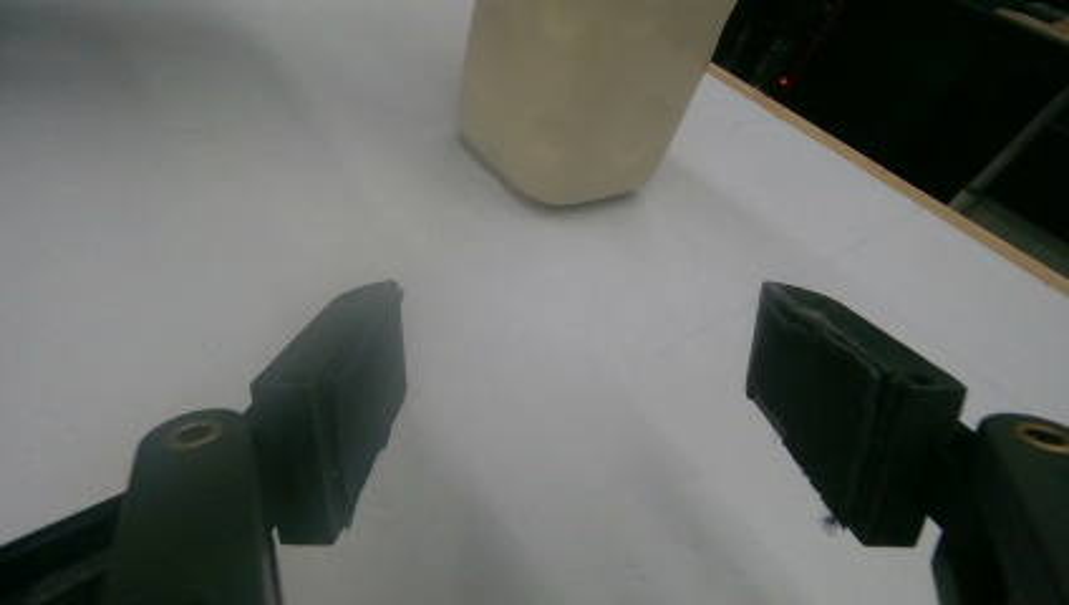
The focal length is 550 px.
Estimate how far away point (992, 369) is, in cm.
24.4
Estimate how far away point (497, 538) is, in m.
0.13
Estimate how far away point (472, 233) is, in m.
0.22
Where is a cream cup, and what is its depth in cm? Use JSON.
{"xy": [581, 86], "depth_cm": 19.8}
